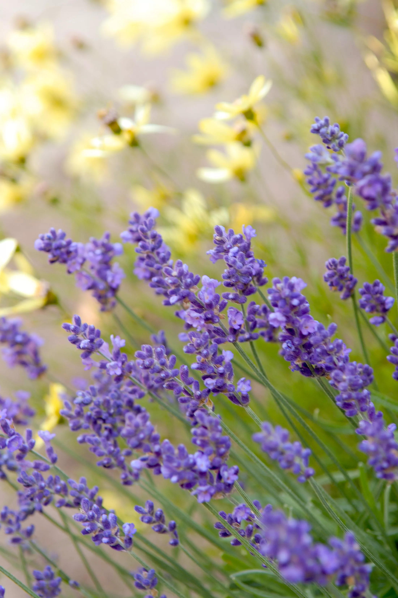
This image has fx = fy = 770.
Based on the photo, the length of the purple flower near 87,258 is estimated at 0.037 m.
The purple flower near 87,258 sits 0.306 m from the camera.
